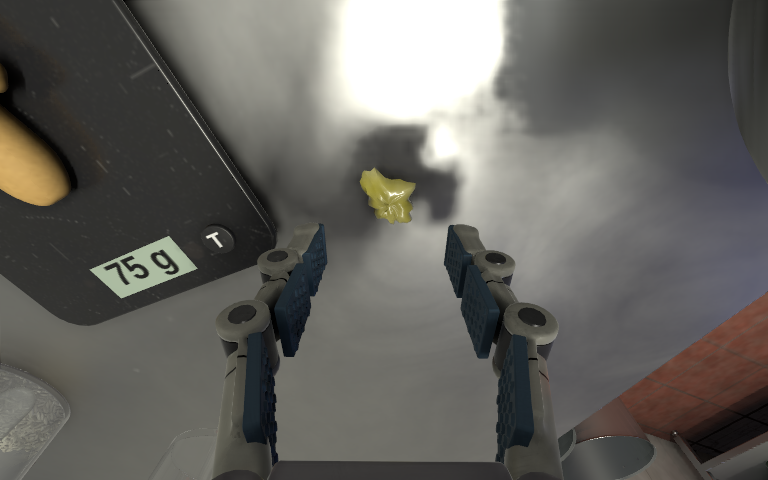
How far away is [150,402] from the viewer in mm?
284

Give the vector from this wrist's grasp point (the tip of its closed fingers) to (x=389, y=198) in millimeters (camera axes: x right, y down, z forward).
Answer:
(2, -33, 33)

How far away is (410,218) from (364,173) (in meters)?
0.037

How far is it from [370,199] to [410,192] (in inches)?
0.89

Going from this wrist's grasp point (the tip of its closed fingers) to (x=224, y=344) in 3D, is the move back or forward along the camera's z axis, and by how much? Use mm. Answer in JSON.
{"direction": "back", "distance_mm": 50}

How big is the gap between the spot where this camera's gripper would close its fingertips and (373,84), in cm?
8.5

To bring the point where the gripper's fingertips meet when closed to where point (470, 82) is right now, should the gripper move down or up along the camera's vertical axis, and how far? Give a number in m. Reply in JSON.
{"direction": "up", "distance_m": 0.085}

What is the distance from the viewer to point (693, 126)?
0.159 metres

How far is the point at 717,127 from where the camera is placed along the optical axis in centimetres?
15.9

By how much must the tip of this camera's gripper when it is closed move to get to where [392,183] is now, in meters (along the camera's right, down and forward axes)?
(0.004, -0.041, 0.033)

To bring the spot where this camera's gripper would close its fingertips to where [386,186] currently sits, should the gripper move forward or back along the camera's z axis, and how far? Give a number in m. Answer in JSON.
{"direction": "forward", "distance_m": 0.031}

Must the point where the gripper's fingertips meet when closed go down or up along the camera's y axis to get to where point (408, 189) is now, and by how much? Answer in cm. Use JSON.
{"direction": "up", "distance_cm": 3.7}

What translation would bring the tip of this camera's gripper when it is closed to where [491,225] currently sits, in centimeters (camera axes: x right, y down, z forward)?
(6.4, -1.8, 4.9)

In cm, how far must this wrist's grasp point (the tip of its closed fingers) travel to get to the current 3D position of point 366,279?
7.4

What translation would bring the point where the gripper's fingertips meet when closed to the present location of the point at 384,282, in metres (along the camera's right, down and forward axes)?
(-0.001, 0.019, 0.072)

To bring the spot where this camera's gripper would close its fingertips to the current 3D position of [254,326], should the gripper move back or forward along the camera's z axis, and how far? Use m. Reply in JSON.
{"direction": "back", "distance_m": 0.051}

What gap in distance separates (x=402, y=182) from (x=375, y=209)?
0.021 metres

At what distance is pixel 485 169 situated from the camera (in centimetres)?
17.1

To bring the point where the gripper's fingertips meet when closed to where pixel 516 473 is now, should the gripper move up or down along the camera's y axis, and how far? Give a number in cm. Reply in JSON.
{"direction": "down", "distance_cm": 3.8}

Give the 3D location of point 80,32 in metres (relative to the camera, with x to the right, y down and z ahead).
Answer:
(-0.122, -0.083, 0.126)
